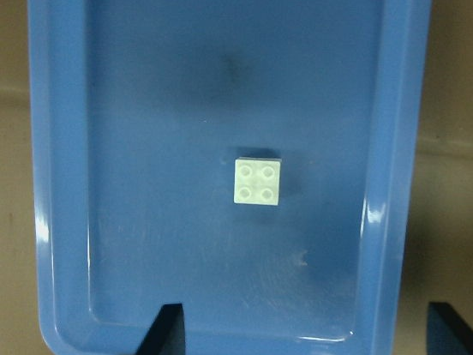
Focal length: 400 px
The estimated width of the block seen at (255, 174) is 3.1 centimetres.
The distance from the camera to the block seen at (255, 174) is 28.2 centimetres.
